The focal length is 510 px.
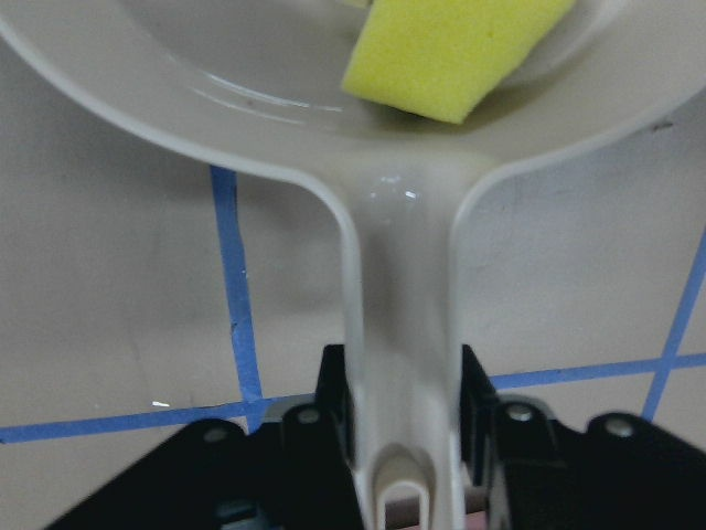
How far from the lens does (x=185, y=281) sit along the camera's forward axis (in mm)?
220

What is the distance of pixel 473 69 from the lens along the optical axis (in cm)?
14.4

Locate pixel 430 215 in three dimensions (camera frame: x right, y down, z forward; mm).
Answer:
(20, -13, 143)

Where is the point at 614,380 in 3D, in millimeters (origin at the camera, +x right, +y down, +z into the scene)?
(141, 64, 279)

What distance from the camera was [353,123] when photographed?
17.5 centimetres

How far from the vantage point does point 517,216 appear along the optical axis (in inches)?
9.20

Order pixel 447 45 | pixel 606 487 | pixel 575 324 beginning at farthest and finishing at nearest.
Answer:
pixel 575 324 > pixel 447 45 > pixel 606 487

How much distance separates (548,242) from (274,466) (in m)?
0.18

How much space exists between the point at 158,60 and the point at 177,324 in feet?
0.37

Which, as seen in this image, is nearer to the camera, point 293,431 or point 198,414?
point 293,431

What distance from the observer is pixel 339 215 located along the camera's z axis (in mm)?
134

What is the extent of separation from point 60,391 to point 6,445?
0.04 metres

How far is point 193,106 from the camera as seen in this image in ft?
0.52

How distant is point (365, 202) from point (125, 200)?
113mm

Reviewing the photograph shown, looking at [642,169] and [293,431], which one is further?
[642,169]

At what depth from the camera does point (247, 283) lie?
0.740 ft

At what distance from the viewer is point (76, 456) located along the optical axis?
24.4cm

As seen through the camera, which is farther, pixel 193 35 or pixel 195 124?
pixel 193 35

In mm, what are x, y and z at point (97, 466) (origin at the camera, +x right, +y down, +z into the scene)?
(-127, 99, 247)

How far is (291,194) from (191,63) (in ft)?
0.21

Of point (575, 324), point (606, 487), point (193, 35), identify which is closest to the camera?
point (606, 487)

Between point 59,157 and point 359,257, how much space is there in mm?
134

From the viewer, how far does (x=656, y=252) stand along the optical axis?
0.830 feet
